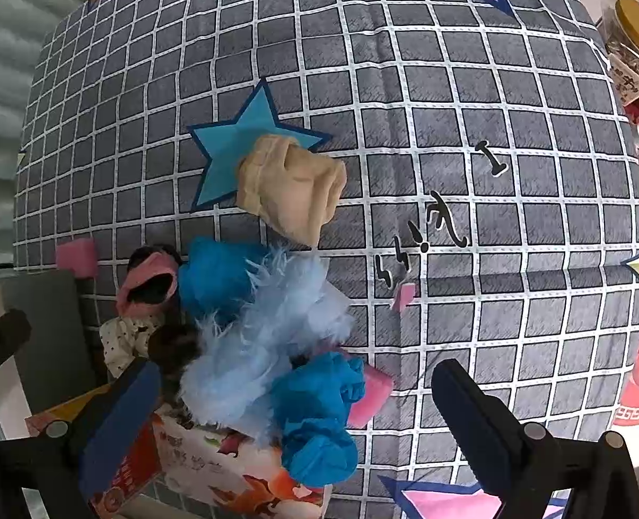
Work out how far pixel 438,329 is from the camera's viewpoint. Answer in cm.
Answer: Around 23.7 centimeters.
Is it pixel 302,439 or pixel 552,99 that's closer to the camera?
Answer: Pixel 302,439 is nearer the lens.
Which one is closer to the lens, pixel 66,253 or pixel 366,348, in this image?
Answer: Looks like pixel 366,348.
Which is farther out, pixel 157,155 or pixel 119,297?
Answer: Pixel 157,155 is the more distant one.
Quick check: how far is pixel 119,297 from pixel 157,155? Answer in cm.
Answer: Roughly 14.3 centimeters.
Work out how far pixel 552,99 is from pixel 438,329. Answer in cm.
Answer: 22.4 centimeters or so.
Distance of pixel 66,253 relative to pixel 302,439? Answer in cm.
Answer: approx 32.7 centimeters
